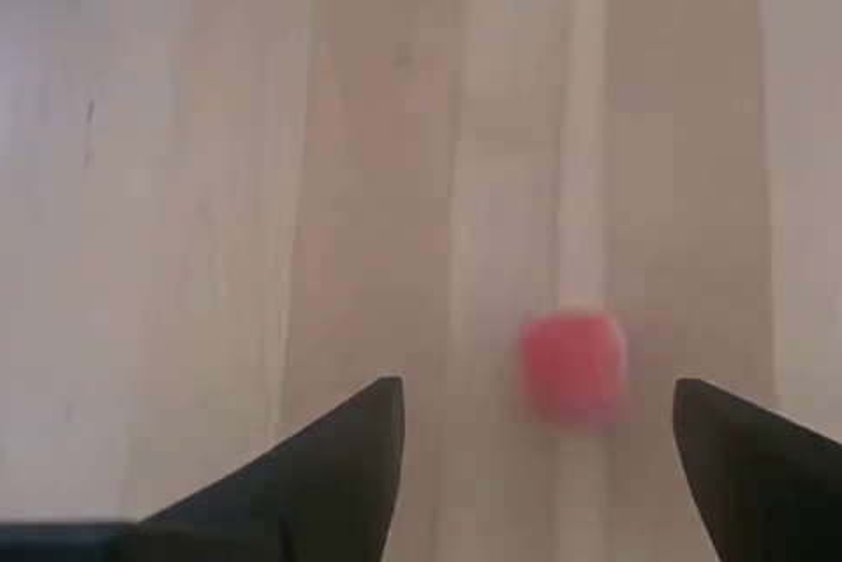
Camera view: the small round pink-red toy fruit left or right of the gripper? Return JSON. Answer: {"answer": "right"}
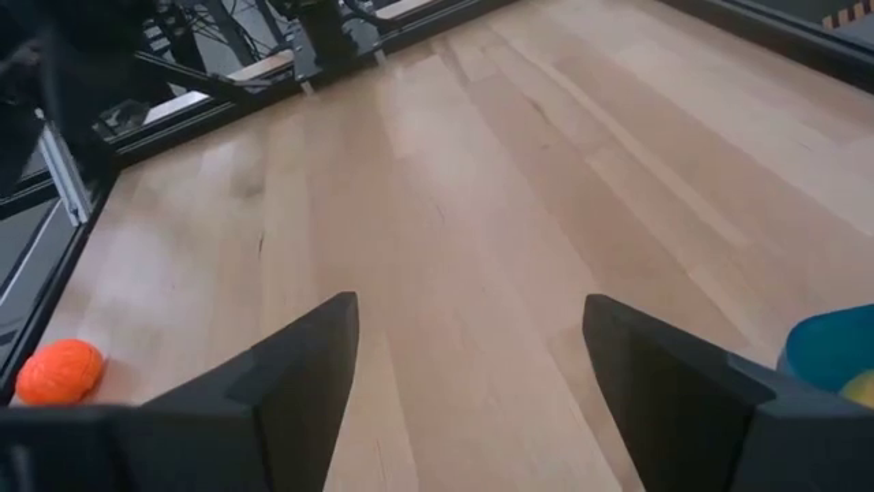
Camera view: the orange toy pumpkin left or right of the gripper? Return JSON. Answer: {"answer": "left"}
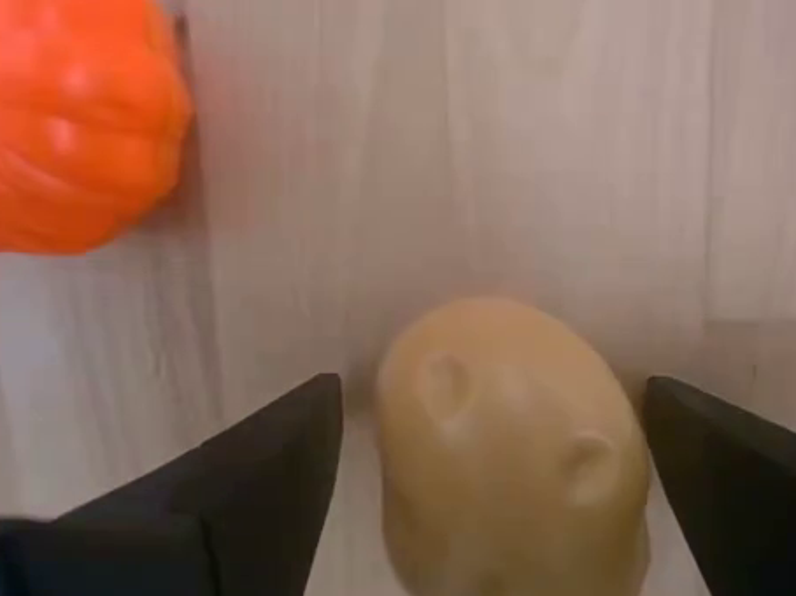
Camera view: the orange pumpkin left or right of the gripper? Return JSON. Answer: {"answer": "left"}
